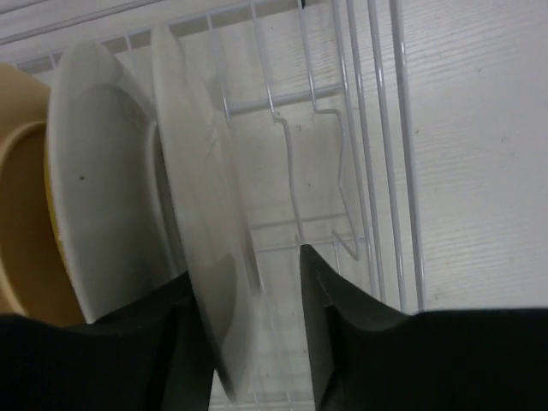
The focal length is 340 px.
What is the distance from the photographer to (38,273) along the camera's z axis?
0.133 m

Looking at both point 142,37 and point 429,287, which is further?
point 429,287

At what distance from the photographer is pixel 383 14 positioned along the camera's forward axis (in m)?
0.222

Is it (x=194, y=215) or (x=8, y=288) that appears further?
(x=8, y=288)

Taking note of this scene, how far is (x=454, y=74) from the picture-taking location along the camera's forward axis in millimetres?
227

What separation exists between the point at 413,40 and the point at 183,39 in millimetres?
160

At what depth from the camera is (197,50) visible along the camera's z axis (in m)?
0.241

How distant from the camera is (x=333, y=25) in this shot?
227 mm

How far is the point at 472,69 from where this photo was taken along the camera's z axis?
0.740ft

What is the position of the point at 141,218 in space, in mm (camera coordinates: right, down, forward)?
(-47, 4, 117)

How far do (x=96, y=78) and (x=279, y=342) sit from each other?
260mm

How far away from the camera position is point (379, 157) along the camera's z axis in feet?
0.815

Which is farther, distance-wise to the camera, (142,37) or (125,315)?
(142,37)

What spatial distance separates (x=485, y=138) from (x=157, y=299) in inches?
9.62

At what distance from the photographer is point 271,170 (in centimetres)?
26.0

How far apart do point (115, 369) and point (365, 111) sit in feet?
0.750

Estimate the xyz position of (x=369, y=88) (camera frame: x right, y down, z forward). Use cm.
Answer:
(6.6, -8.4, 23.6)
